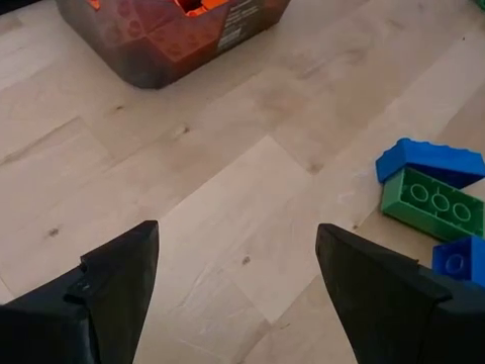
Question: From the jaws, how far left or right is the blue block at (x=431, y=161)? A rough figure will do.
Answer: 0.15 m right

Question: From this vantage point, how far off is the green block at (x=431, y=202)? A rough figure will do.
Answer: 0.23 m

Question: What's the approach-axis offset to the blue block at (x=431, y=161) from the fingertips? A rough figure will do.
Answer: 0.13 m

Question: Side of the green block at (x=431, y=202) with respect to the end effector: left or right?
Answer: Right

